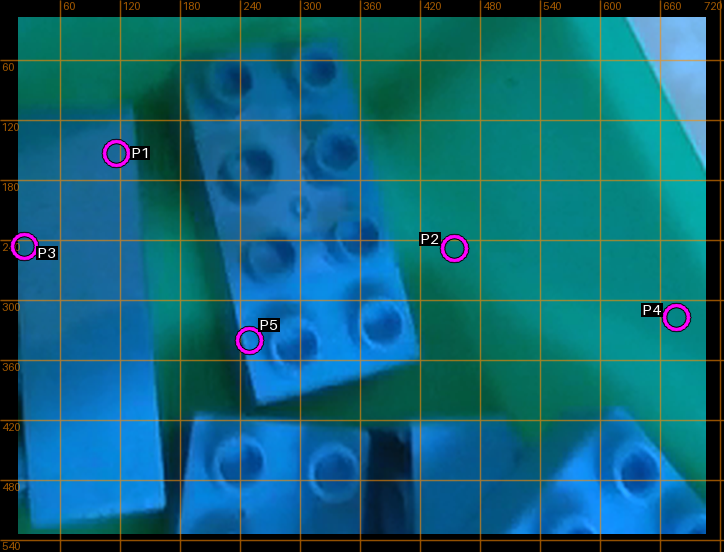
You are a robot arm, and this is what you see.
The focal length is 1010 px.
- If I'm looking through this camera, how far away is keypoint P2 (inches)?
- 8.0 inches.
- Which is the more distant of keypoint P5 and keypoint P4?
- Keypoint P5.
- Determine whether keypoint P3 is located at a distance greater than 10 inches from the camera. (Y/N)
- N.
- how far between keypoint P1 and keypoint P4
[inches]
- 3.6 inches.
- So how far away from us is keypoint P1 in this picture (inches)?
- 6.4 inches.
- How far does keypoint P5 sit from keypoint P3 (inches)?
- 1.6 inches.
